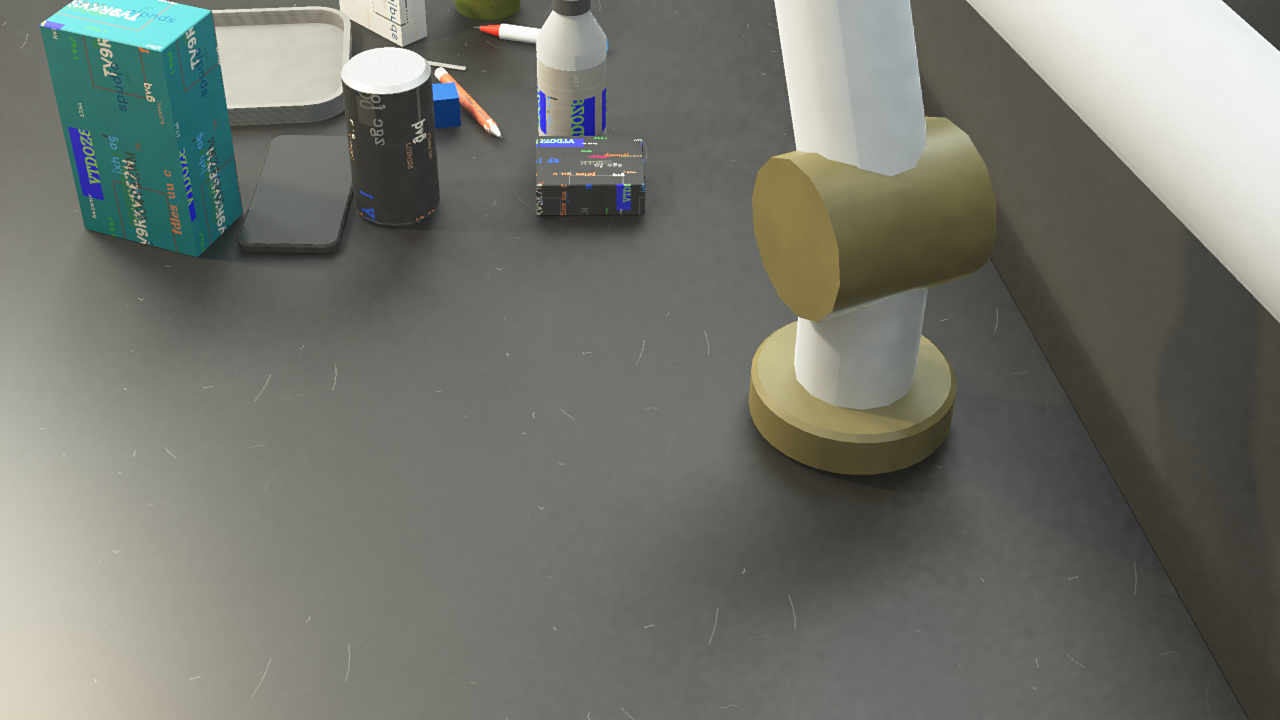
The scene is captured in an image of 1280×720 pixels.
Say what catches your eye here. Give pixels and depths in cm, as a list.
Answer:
- pen (470, 104): 145.4 cm
- phone (300, 197): 134.1 cm

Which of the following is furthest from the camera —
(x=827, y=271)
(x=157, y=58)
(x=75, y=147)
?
(x=75, y=147)

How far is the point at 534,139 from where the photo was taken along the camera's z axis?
1.429 metres

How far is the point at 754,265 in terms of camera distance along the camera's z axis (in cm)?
129.4

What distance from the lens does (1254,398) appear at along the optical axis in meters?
1.056

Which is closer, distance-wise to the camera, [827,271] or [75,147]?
[827,271]

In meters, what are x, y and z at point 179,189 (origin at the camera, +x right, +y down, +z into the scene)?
(-0.334, -0.124, 1.255)

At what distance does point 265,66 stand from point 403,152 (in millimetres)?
292

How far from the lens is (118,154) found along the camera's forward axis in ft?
4.122

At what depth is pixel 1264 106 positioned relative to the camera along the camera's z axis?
71.8cm

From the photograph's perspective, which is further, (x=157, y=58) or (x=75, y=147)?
(x=75, y=147)

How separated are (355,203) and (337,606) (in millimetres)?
415

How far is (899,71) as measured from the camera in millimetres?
1009

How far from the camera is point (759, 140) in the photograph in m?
1.433

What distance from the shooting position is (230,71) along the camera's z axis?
1504mm

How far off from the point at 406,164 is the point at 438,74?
228mm

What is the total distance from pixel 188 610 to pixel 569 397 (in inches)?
11.57

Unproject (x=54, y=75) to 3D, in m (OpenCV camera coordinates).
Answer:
(-0.417, -0.203, 1.233)
